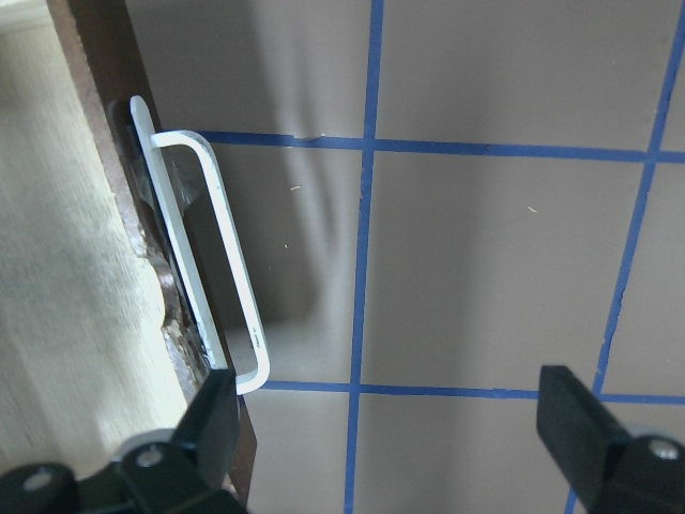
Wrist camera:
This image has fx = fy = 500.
1. What's the camera's distance to the handle at column 237, row 257? No need to be exact.
12 inches
2. Find the distance between the spot at pixel column 34, row 236 and the spot at pixel column 542, row 469. No need to be exact.
20 inches
3. What depth does the camera see the spot at pixel column 34, row 236 at? No need to be exact.
13 inches
